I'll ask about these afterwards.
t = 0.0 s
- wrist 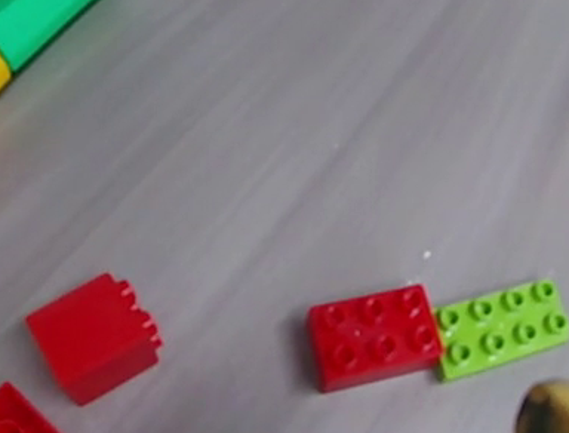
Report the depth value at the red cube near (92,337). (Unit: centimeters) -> 21.8 centimetres
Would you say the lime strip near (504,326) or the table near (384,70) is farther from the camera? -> the table
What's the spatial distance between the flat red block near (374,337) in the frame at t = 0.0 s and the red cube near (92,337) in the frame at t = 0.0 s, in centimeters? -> 10.6 centimetres
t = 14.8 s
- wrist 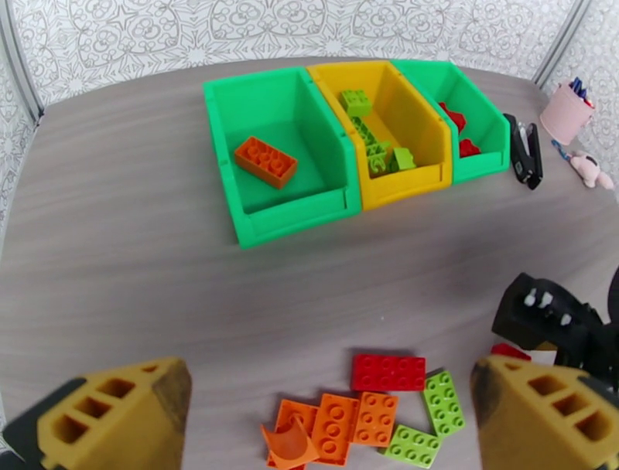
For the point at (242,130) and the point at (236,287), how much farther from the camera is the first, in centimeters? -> 9.2 centimetres
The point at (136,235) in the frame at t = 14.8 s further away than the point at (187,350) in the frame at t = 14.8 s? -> yes
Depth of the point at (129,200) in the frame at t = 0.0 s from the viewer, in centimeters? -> 28.3 centimetres
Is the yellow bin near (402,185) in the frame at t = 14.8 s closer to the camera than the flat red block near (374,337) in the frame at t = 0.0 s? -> no
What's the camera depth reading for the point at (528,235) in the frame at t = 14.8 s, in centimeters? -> 37.5 centimetres
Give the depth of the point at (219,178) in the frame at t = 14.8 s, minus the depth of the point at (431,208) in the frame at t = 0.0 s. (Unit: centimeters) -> 5.6 centimetres
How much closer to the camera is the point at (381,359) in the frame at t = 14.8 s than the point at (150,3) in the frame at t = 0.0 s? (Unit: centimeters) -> 10.1 centimetres
